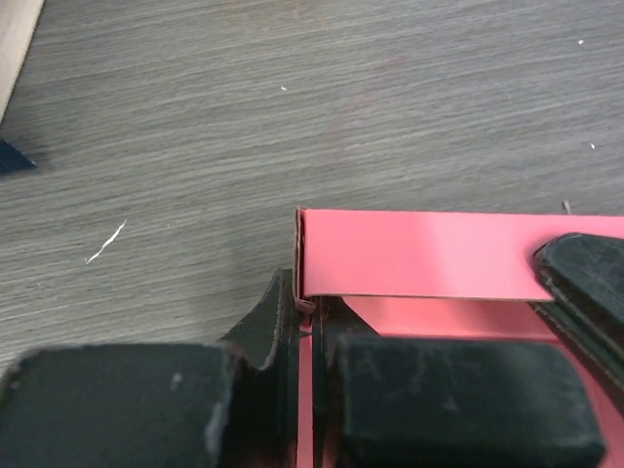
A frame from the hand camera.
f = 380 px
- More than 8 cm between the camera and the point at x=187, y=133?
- Yes.
